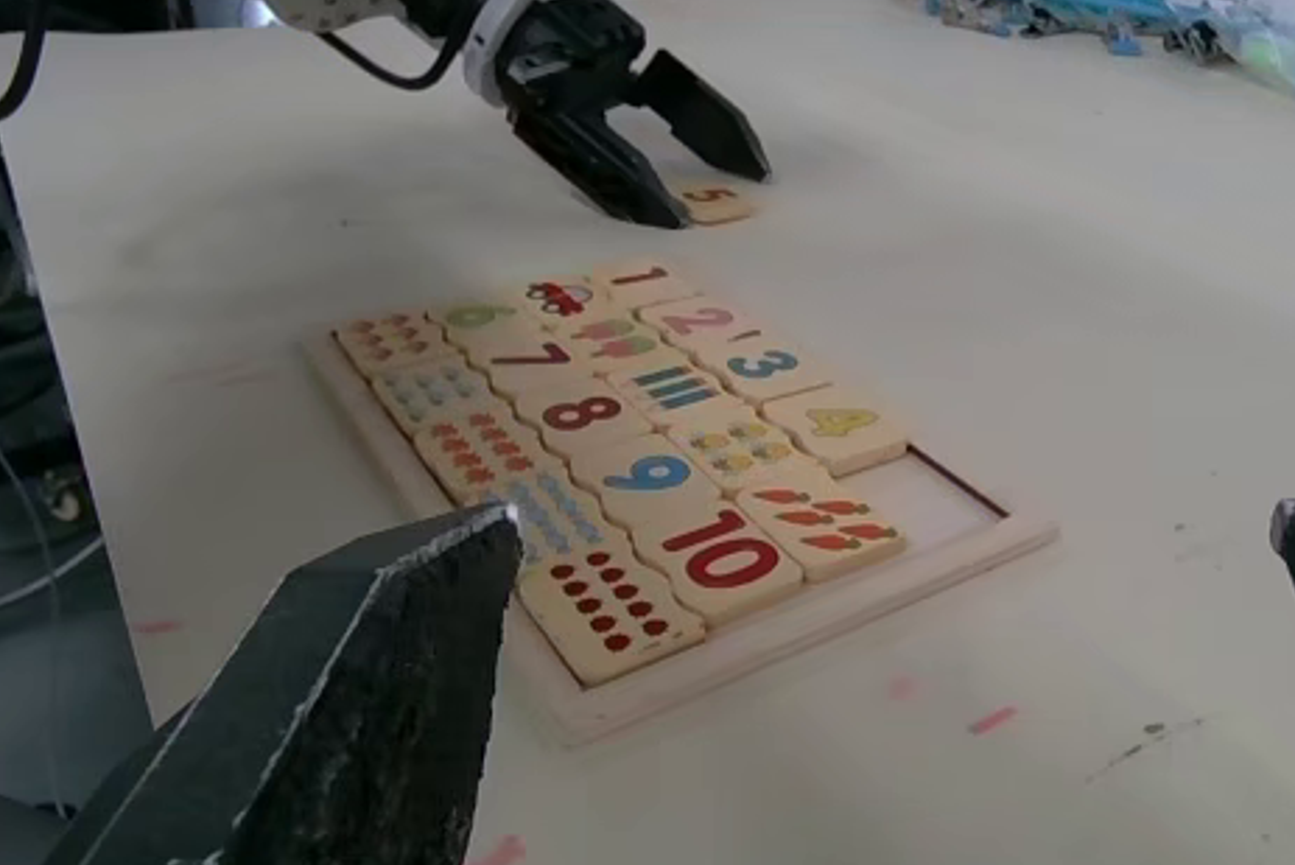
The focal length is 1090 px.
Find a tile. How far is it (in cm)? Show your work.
Pixel: (611, 614)
Endpoints: (555, 649), (657, 574)
Apparent size = sqrt((657 - 555)**2 + (649 - 574)**2) = 127 px
Real size ~ 2.8 cm
Distance = focal length * real size / apparent size = 1090 * 2.8 / 127 = 24.0 cm
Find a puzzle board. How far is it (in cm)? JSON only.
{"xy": [728, 505], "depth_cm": 26.2}
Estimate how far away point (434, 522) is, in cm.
9.1
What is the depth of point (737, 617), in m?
0.230
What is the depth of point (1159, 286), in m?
0.390
